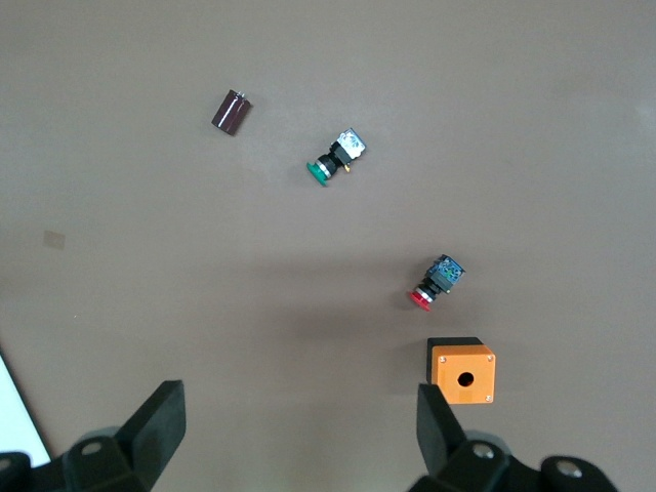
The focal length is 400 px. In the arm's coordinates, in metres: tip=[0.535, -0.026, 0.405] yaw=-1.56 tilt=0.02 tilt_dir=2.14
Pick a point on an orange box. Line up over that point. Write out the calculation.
Orange box: at (461, 363)
Spot straight below the gripper: (324, 253)
Error right in the image ~ 0.183 m
Error up in the image ~ -0.144 m
Image right, in the arm's axes = (cos(yaw), sin(yaw)) = (cos(-1.56), sin(-1.56)) = (0.011, -1.000)
Image up, in the arm's axes = (-sin(yaw), cos(yaw)) = (1.000, 0.011)
Move = error right * image right + error up * image up = 0.183 * (0.011, -1.000) + (-0.144) * (1.000, 0.011) = (-0.142, -0.185) m
Goal = tip + move = (0.535, -0.026) + (-0.142, -0.185) = (0.393, -0.211) m
Distance to move = sqrt((-0.142)**2 + (-0.185)**2) = 0.233 m
Lined up before moving (within 0.02 m)? 0.233 >= 0.02, so no
